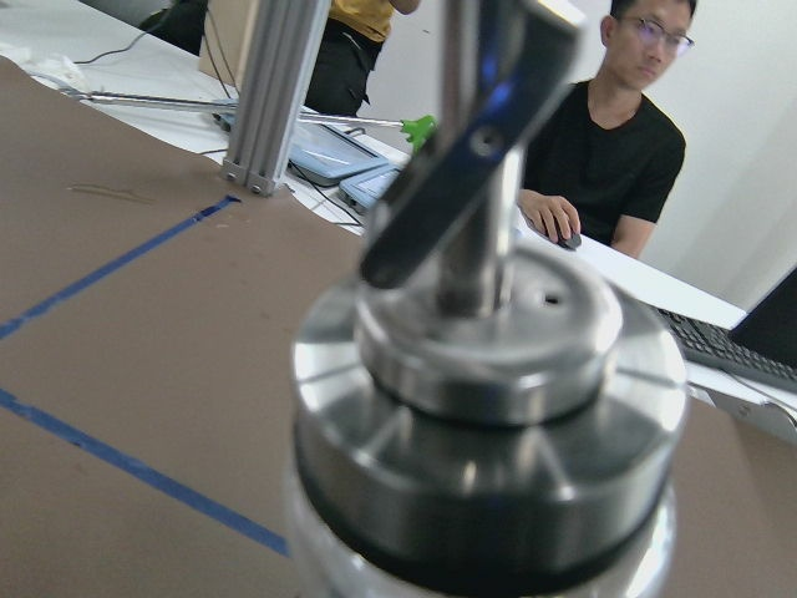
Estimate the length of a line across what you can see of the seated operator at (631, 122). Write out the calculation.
Physical size: about 30.4 cm
Opposite edges: (559, 108), (681, 132)
Size in the image = sqrt((681 - 559)^2 + (132 - 108)^2) = 124 px
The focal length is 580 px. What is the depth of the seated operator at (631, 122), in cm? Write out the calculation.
Depth = focal length * physical size / size in the image = 580 * 30.4 / 124 = 142.2 cm
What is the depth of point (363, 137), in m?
1.244
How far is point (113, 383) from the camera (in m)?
0.381
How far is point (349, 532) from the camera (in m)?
0.129
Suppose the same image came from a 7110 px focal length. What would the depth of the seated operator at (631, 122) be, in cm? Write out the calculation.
Depth = focal length * physical size / size in the image = 7110 * 30.4 / 124 = 1743.1 cm
